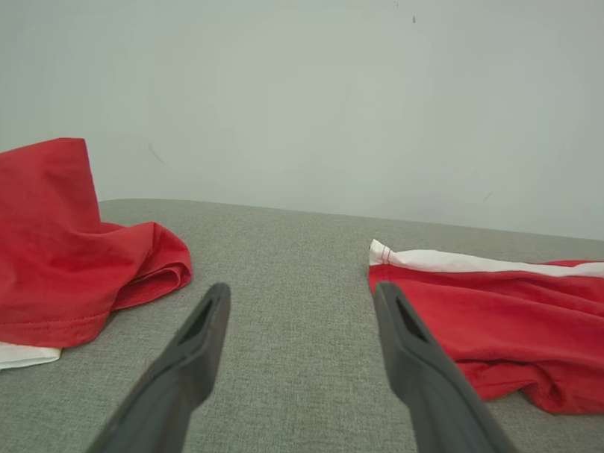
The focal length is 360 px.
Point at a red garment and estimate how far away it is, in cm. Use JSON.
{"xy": [40, 267], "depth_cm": 22.4}
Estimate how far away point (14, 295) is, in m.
0.205
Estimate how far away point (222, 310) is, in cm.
9.4
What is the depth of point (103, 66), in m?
0.526
